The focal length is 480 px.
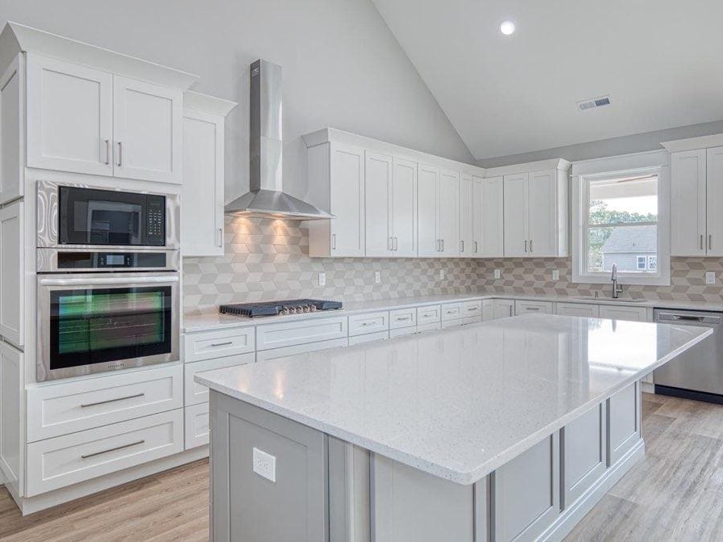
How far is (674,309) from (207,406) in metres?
4.19

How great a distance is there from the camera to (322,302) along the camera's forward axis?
4.11m

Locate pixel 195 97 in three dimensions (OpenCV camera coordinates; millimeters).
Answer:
(-1138, -1190, 3332)

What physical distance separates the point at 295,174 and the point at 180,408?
2.30 m

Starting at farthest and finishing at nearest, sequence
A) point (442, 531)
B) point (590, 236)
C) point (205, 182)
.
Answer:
point (590, 236)
point (205, 182)
point (442, 531)

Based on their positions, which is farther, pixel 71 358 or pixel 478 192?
pixel 478 192

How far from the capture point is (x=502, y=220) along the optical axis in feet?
19.5

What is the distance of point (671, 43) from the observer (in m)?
4.23

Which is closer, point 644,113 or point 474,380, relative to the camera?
point 474,380

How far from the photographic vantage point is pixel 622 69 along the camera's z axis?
4.63 meters

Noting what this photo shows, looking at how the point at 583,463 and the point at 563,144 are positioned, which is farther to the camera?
the point at 563,144

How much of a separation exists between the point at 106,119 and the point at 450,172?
3.79 meters

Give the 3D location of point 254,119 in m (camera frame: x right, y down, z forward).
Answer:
(-0.89, -1.25, 4.01)

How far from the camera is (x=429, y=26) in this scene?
510 cm

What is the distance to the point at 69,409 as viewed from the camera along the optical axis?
2653mm

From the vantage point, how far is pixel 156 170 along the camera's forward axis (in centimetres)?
297

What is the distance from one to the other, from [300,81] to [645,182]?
3828mm

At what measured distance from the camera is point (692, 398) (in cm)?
445

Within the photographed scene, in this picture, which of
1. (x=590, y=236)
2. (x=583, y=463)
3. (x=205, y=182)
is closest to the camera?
(x=583, y=463)

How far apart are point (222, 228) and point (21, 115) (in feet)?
4.50

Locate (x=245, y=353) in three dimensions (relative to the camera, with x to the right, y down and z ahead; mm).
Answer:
(-811, 579, 3410)

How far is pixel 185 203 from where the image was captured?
11.2ft

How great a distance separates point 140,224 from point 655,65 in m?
4.68
